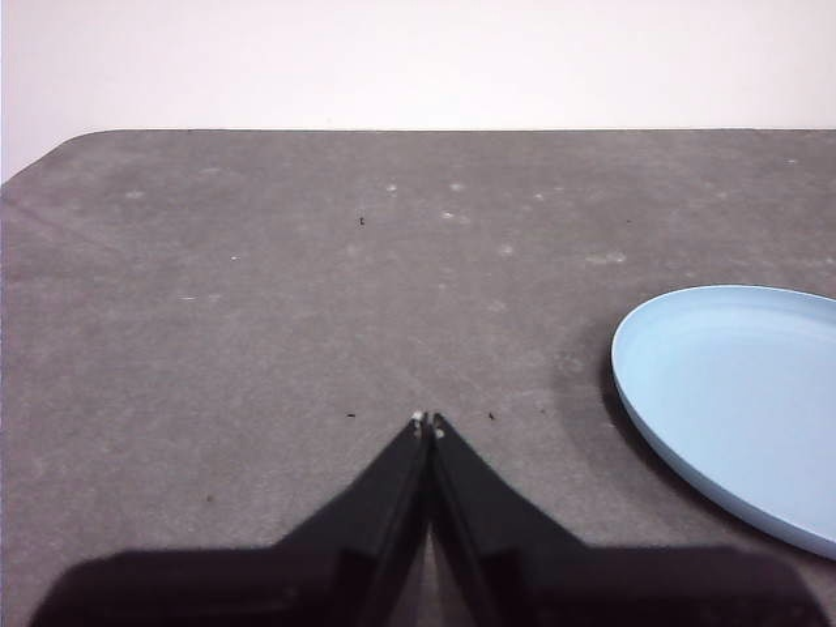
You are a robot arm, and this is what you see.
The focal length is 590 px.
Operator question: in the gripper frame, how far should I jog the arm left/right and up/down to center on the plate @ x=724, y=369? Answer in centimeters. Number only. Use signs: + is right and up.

+16.8, -7.6

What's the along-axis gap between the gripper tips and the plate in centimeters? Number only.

19.1

